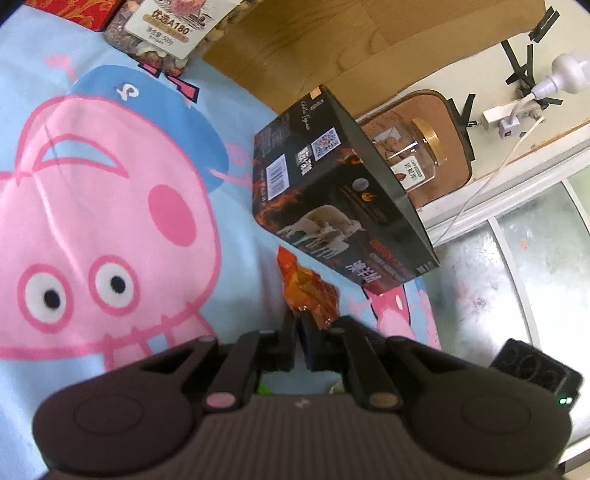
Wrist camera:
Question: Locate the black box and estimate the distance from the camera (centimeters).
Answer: (343, 195), 17.4 centimetres

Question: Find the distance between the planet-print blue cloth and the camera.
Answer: Not found

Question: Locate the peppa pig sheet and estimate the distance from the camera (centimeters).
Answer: (92, 221), 8.9 centimetres

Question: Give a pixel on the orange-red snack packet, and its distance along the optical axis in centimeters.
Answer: (308, 291), 16.2 centimetres

